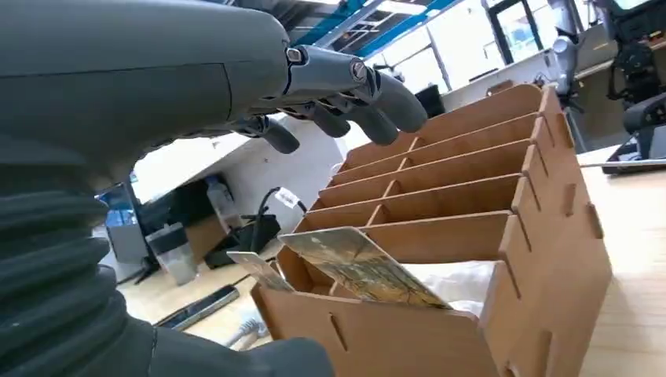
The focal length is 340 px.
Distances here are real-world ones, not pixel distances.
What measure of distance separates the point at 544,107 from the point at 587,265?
0.332 ft

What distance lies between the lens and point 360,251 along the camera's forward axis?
132mm

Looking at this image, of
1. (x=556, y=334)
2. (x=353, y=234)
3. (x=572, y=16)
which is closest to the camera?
(x=353, y=234)

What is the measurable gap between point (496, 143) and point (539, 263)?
0.297 feet

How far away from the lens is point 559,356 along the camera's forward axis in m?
0.166

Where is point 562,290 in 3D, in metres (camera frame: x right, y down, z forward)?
(0.122, 0.053, 0.179)

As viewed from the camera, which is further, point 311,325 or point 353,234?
point 311,325

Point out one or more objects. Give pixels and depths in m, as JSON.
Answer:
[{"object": "card", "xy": [361, 268], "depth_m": 0.145}]

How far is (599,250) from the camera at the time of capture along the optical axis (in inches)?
8.92

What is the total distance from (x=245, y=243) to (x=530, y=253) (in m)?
0.672

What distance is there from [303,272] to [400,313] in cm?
16.6

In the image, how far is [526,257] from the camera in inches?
6.18

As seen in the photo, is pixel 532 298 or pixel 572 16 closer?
pixel 532 298

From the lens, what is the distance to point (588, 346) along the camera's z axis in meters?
0.192

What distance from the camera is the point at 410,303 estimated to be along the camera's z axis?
0.508ft

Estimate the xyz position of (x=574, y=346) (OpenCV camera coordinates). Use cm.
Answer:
(12.9, 8.3, 18.0)

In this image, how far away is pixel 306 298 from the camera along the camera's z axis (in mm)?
221

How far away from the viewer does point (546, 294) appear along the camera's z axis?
0.166m
